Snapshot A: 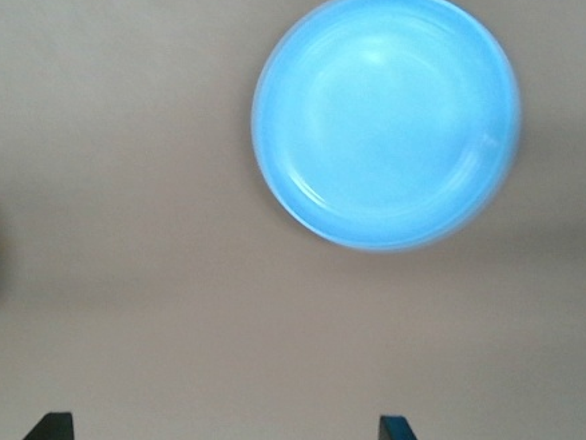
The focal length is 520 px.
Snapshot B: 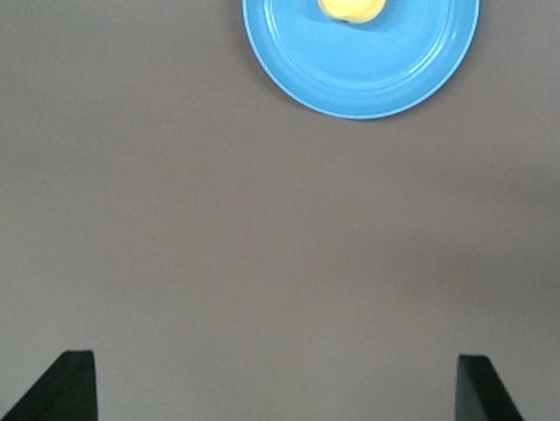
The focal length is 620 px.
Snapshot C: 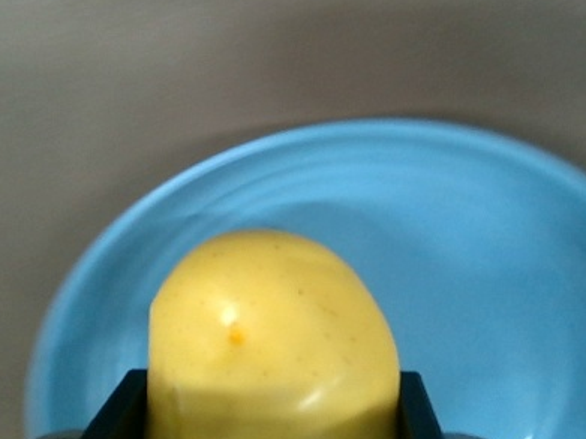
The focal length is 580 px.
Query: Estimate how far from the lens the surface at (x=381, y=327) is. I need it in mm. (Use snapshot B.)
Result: It's roughly 629 millimeters from the lens.
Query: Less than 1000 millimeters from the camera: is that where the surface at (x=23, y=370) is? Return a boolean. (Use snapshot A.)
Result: True
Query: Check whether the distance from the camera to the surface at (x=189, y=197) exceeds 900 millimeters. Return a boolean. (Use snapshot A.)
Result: False
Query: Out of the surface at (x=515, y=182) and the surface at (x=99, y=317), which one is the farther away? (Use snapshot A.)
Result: The surface at (x=99, y=317).
